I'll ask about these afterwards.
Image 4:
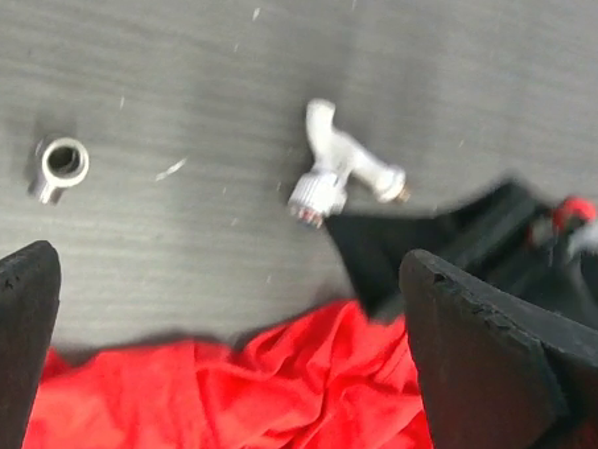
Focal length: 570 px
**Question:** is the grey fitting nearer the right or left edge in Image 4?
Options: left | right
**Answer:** left

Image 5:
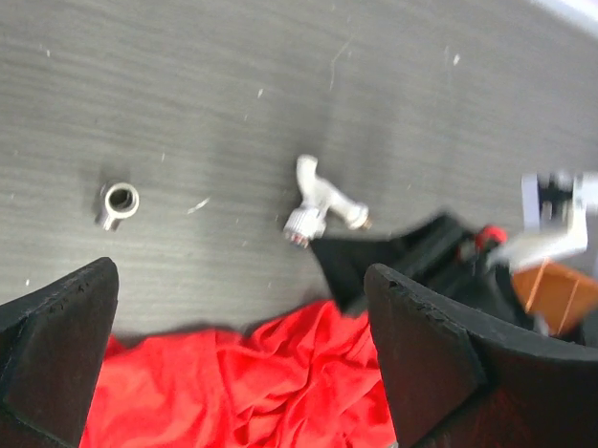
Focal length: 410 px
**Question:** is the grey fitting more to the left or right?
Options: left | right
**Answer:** left

